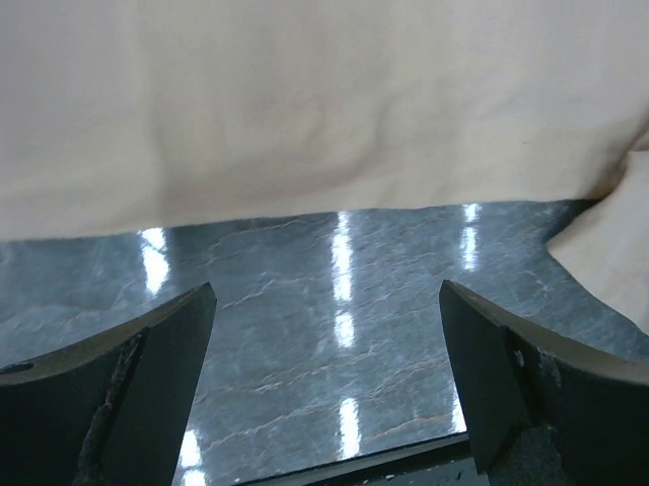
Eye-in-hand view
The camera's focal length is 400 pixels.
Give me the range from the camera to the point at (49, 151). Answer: Around 173 millimeters.
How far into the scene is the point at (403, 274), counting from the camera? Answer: Around 235 millimeters.
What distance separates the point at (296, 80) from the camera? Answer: Around 192 millimeters.
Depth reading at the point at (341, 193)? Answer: Around 211 millimeters.
